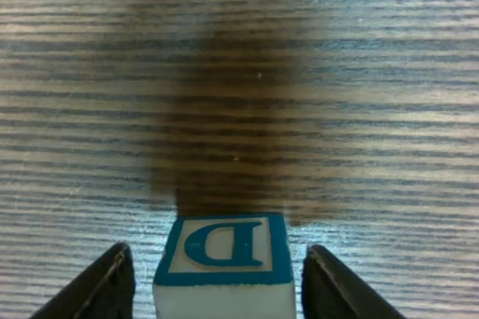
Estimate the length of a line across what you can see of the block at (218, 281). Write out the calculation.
Physical size ≈ 2.9 cm
Endpoints: (153, 284), (293, 278)
Apparent size = √((293 − 153)² + (284 − 278)²) = 140 px
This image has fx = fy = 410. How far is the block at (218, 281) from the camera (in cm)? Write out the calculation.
Depth = focal length × physical size ÷ apparent size = 410 × 2.9 ÷ 140 = 8.5 cm
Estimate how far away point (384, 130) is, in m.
0.102
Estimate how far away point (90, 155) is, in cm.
10.9
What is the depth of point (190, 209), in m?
0.111
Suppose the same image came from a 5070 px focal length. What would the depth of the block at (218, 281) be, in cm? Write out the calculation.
Depth = focal length × physical size ÷ apparent size = 5070 × 2.9 ÷ 140 = 105.0 cm
